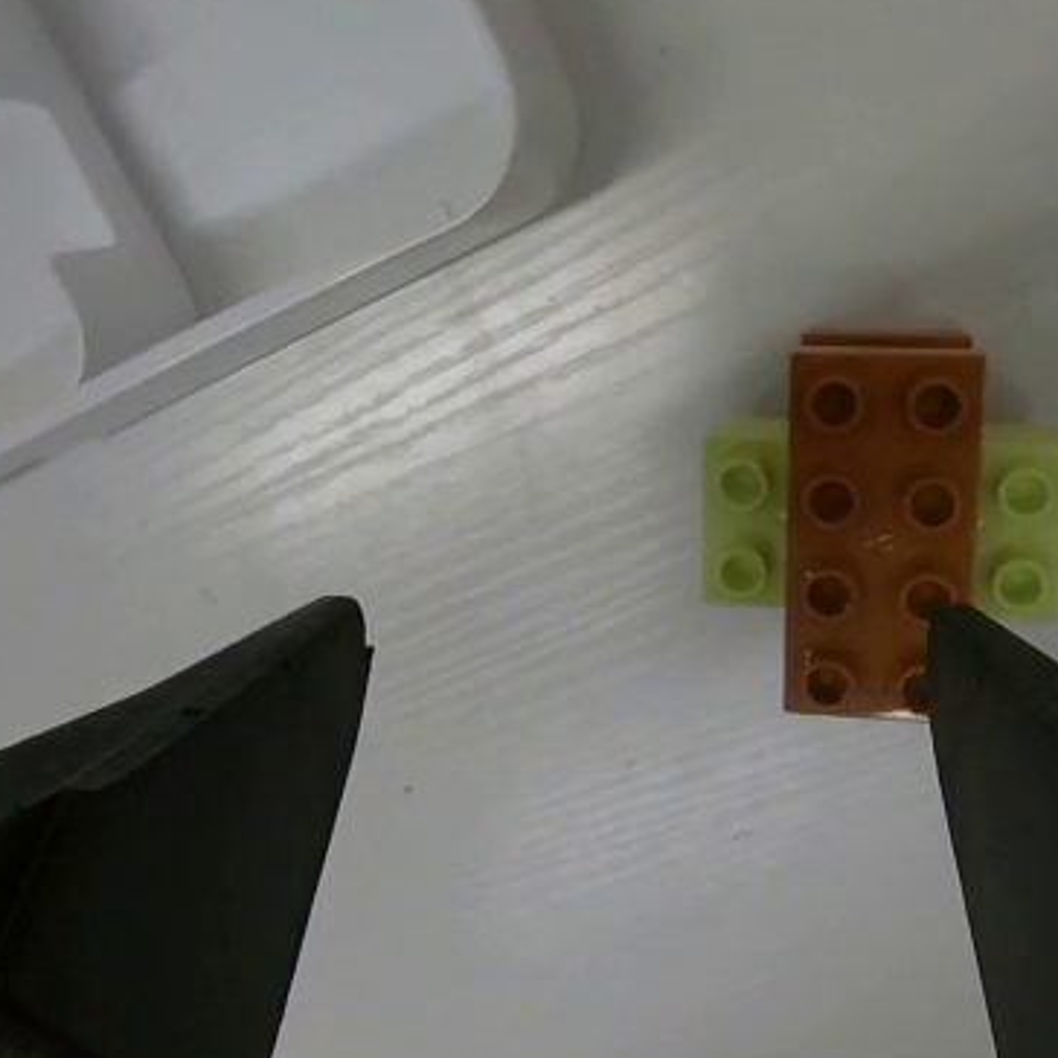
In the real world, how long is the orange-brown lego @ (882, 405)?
About 6.5 cm.
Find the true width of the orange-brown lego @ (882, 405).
About 3.0 cm.
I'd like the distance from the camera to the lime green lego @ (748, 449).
About 19.9 cm.
